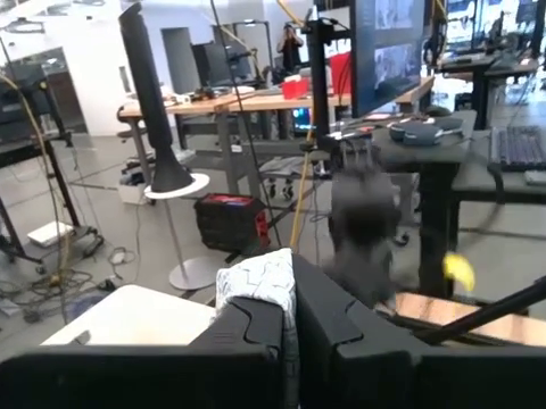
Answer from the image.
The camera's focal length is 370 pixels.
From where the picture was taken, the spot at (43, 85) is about 232.7 centimeters away.
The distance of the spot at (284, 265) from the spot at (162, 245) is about 283.4 centimeters.
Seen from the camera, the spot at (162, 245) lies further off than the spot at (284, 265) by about 268.5 centimeters.
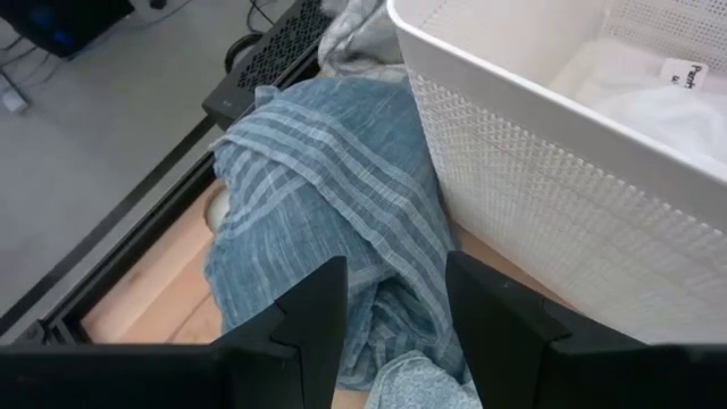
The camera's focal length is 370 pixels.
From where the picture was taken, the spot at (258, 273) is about 23.3 centimeters away.
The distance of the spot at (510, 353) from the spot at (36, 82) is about 296.2 centimeters.
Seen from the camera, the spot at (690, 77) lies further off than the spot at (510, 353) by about 26.8 centimeters.
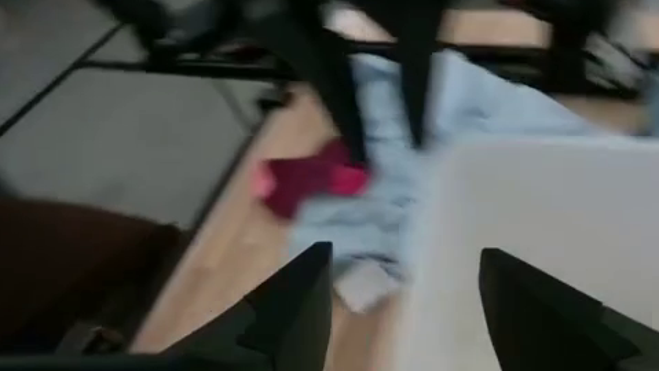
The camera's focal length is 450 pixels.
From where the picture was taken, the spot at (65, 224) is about 77.9 centimeters away.
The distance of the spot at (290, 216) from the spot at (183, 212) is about 116.8 centimeters.
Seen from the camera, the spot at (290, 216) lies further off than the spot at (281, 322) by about 42.0 centimeters.
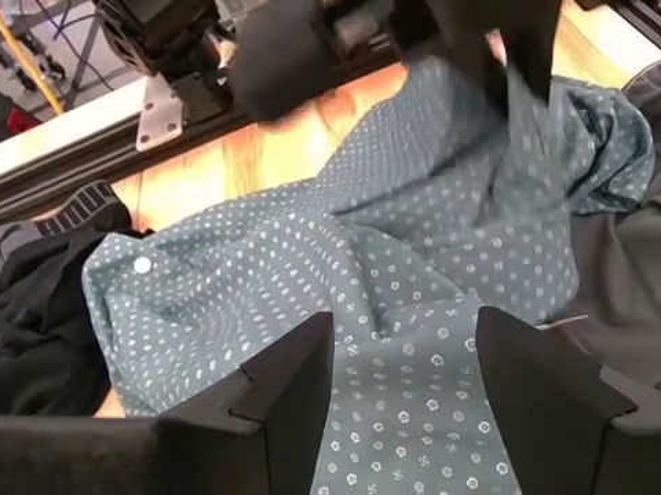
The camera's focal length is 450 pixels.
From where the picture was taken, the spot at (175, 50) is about 38.2 centimeters away.
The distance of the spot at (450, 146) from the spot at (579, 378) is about 16.6 centimeters.
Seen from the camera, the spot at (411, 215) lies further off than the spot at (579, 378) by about 15.5 centimeters.
